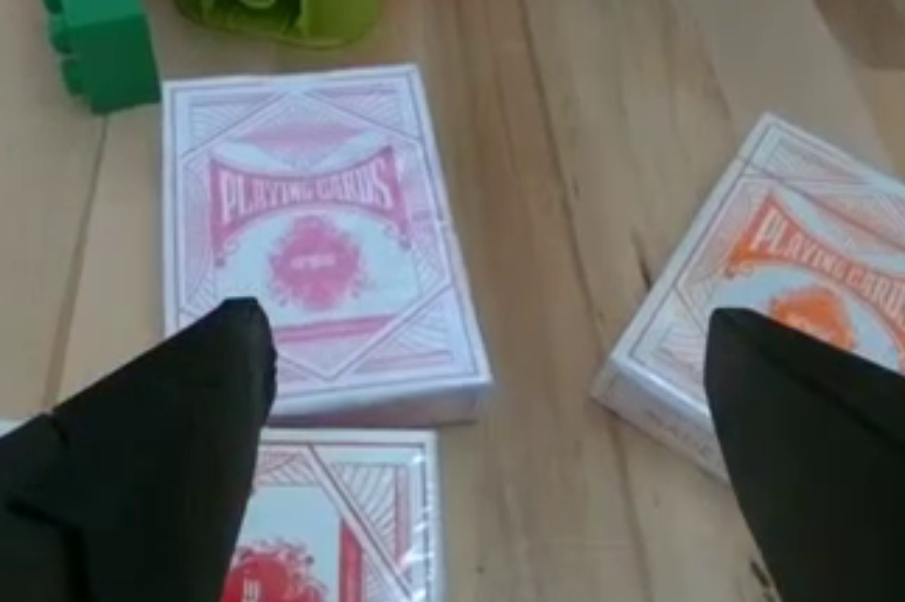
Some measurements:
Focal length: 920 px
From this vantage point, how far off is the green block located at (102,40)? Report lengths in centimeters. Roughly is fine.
about 23 centimeters
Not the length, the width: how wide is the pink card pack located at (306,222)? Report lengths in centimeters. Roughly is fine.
about 6 centimeters
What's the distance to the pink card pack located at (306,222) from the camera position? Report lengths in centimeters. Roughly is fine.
about 21 centimeters
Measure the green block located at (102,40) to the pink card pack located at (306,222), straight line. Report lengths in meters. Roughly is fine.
about 0.07 meters
